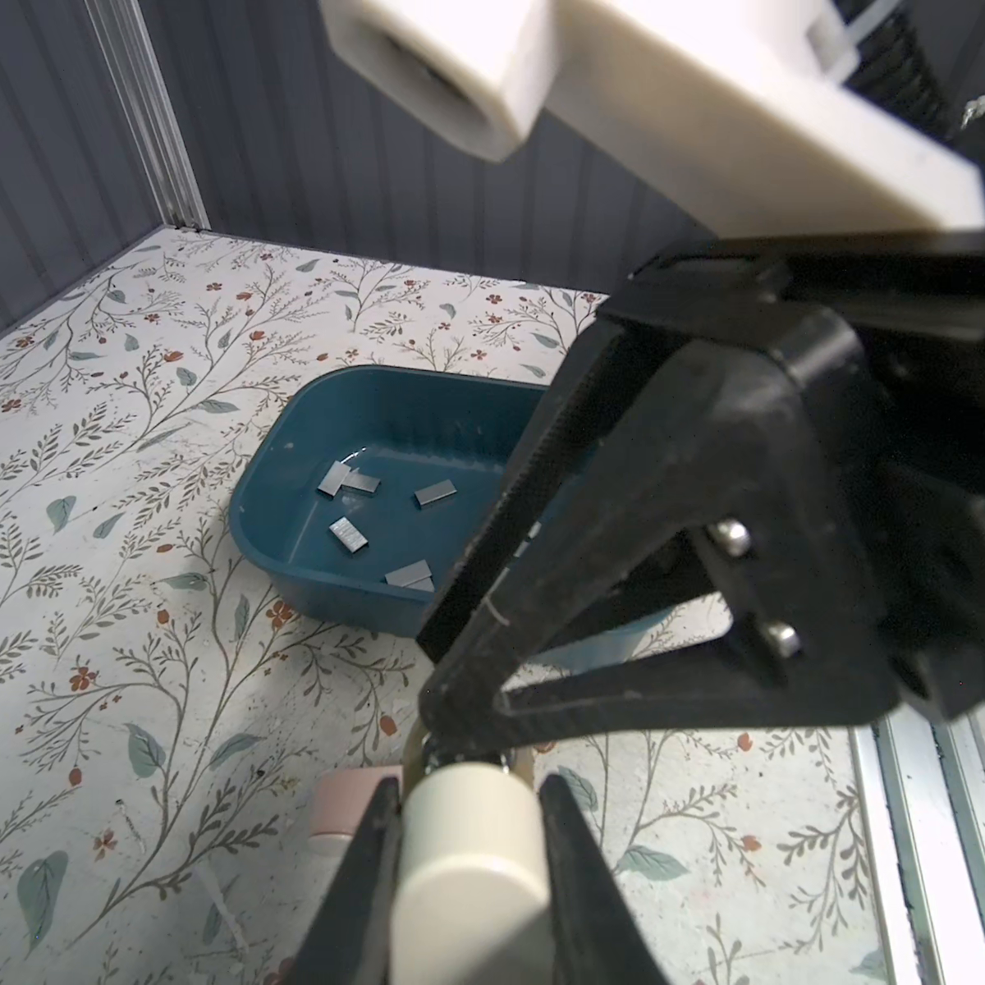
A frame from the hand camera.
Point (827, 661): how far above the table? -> About 20.4 centimetres.
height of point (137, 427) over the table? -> About 0.0 centimetres.
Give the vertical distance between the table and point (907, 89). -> About 26.4 centimetres.
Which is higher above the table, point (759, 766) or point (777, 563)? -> Point (777, 563).
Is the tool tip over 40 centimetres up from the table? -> No.
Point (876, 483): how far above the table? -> About 23.2 centimetres.
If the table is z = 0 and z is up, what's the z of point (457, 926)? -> About 20.4 centimetres.
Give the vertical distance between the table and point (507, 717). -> About 18.4 centimetres.
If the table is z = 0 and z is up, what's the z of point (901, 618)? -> About 21.2 centimetres.
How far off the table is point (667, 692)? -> About 19.1 centimetres.
